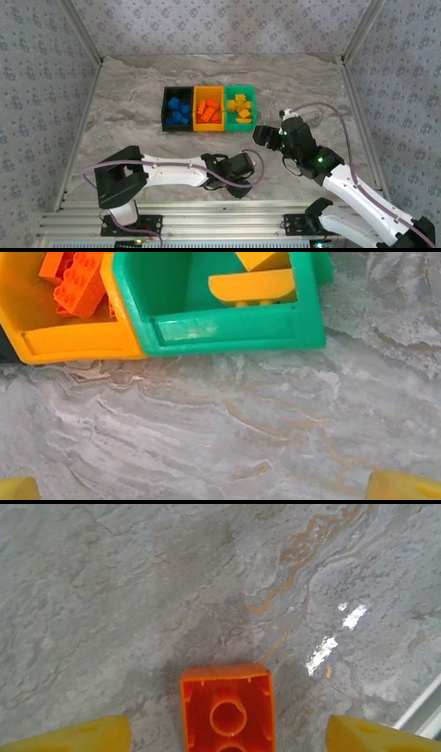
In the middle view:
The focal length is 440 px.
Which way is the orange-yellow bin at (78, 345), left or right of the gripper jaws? Left.
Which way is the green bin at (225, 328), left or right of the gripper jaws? Right.
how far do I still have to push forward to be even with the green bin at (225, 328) 6.7 inches.
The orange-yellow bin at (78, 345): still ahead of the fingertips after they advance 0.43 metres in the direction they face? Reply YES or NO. NO.
